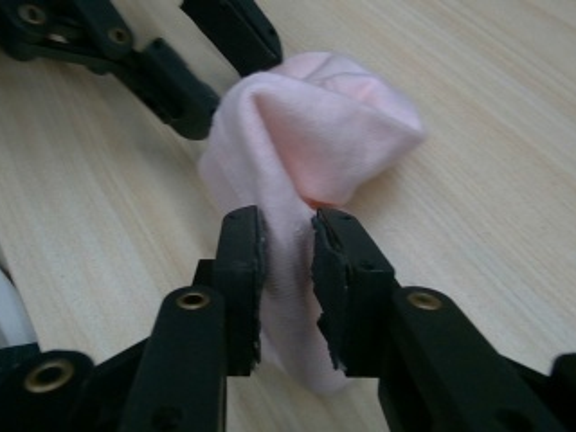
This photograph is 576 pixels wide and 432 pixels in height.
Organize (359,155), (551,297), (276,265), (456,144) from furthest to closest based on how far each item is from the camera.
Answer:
(456,144), (551,297), (359,155), (276,265)

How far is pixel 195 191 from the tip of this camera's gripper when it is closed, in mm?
53

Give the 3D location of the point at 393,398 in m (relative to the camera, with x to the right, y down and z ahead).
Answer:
(0.018, 0.031, 0.069)

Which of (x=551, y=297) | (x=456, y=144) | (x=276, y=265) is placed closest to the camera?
(x=276, y=265)

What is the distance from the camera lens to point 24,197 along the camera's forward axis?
0.148m

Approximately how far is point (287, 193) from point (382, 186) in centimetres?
6.6

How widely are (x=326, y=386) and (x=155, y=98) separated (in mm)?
108

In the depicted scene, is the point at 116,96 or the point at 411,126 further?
the point at 116,96

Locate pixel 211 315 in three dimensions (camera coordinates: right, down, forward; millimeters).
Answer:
(-12, 16, 62)

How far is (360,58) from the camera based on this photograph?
0.179m

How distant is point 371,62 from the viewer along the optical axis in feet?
0.583

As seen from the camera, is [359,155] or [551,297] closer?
[359,155]

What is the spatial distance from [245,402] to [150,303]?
0.046 meters

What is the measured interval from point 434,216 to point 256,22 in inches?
3.84

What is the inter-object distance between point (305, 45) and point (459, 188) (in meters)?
0.094

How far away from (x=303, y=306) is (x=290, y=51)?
131 millimetres

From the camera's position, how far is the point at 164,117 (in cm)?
13.8

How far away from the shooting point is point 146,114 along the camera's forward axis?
0.544ft

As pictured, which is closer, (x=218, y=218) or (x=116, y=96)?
(x=218, y=218)

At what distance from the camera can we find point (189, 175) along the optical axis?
153mm

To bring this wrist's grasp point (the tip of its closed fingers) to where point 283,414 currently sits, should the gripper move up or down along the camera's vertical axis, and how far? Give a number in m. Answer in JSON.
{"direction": "down", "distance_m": 0.054}

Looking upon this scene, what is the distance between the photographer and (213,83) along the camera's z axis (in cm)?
17.3

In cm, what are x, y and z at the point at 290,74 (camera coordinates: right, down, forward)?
(0.1, -5.5, 15.4)

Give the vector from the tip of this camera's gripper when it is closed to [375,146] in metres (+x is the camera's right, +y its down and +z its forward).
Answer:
(0.026, -0.026, 0.000)

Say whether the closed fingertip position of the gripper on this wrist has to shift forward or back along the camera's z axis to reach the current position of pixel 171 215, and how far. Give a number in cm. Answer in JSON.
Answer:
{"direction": "forward", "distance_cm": 3.3}

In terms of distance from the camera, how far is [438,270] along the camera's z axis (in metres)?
0.138

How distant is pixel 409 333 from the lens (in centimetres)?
6.2
